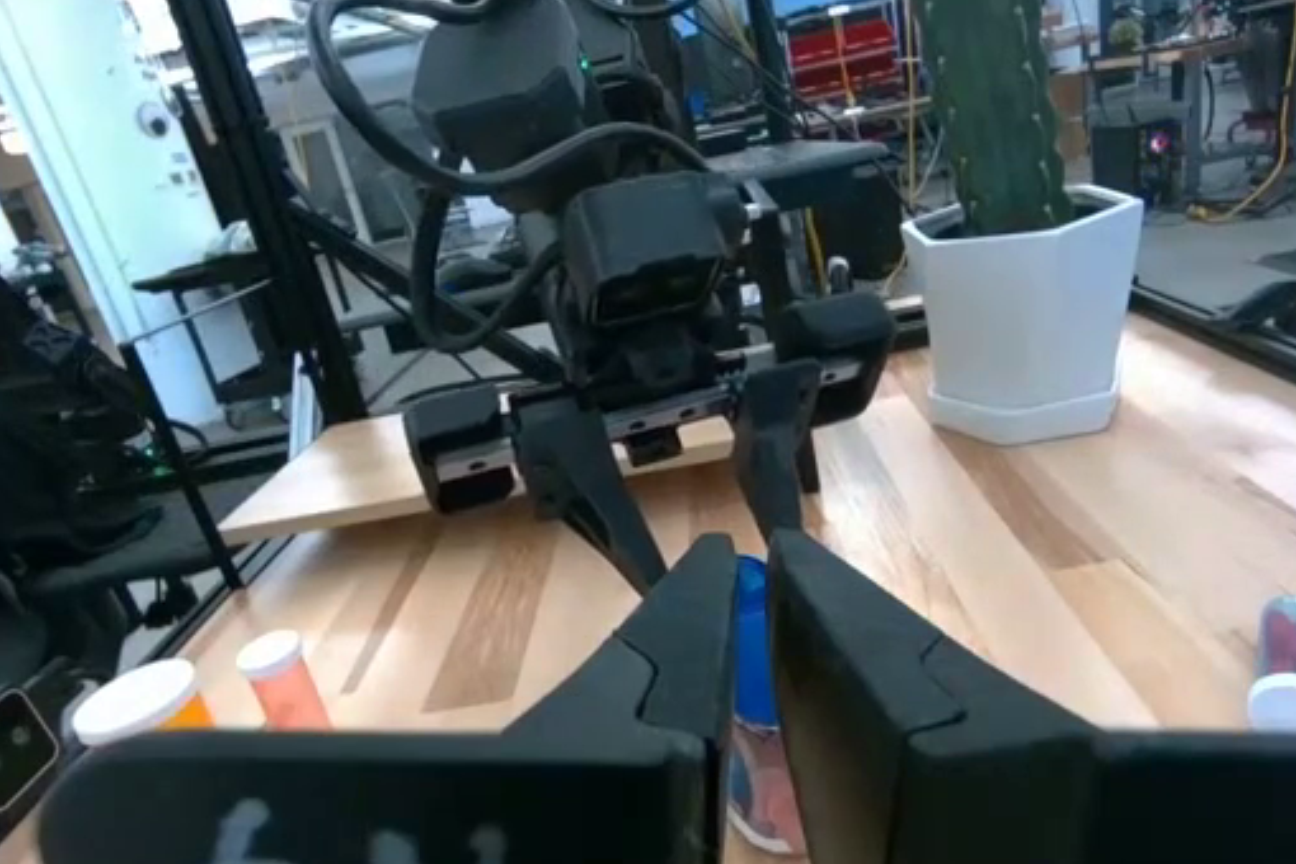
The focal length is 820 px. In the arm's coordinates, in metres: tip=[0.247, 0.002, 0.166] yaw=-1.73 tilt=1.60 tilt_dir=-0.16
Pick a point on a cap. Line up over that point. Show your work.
Cap: pixel (135, 702)
Spot straight below the gripper: below the picture
Gap right in the picture ≈ -0.271 m
Gap up in the picture ≈ 0.193 m
Picture right, in the arm's axes = (cos(yaw), sin(yaw)) = (cos(-1.73), sin(-1.73)) = (-0.159, -0.987)
Picture up, in the arm's axes = (-sin(yaw), cos(yaw)) = (0.987, -0.159)
Move = gap right × picture right + gap up × picture up = -0.271 × (-0.159, -0.987) + 0.193 × (0.987, -0.159) = (0.234, 0.237) m
Goal = tip + move = (0.247, 0.002) + (0.234, 0.237) = (0.481, 0.239) m
Length of the move = √(0.234² + 0.237²) = 0.333 m
Lined up before the move (within 0.02 m)? 0.333 ≥ 0.02, so no
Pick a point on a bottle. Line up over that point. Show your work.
Bottle: pixel (270, 661)
Spot straight below the gripper: below the picture
Gap right in the picture ≈ -0.223 m
Gap up in the picture ≈ 0.218 m
Picture right, in the arm's axes = (cos(yaw), sin(yaw)) = (cos(-1.73), sin(-1.73)) = (-0.159, -0.987)
Picture up, in the arm's axes = (-sin(yaw), cos(yaw)) = (0.987, -0.159)
Move = gap right × picture right + gap up × picture up = -0.223 × (-0.159, -0.987) + 0.218 × (0.987, -0.159) = (0.251, 0.185) m
Goal = tip + move = (0.247, 0.002) + (0.251, 0.185) = (0.498, 0.187) m
Length of the move = √(0.251² + 0.185²) = 0.312 m
Lined up before the move (within 0.02 m)? 0.312 ≥ 0.02, so no
